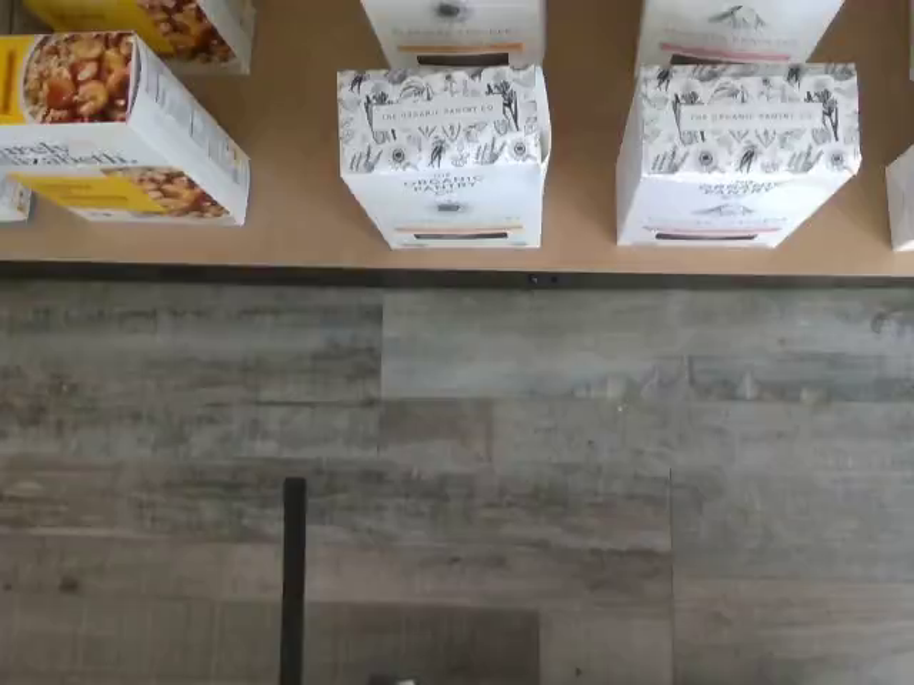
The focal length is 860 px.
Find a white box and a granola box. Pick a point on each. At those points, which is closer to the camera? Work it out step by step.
White box: at (734, 153), depth: about 48.9 cm
Granola box: at (420, 32), depth: about 61.2 cm
Compare the depths: 48.9 < 61.2
Closer: white box
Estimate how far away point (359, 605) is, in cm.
72.2
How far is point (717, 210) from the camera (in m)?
0.556
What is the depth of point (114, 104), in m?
0.503
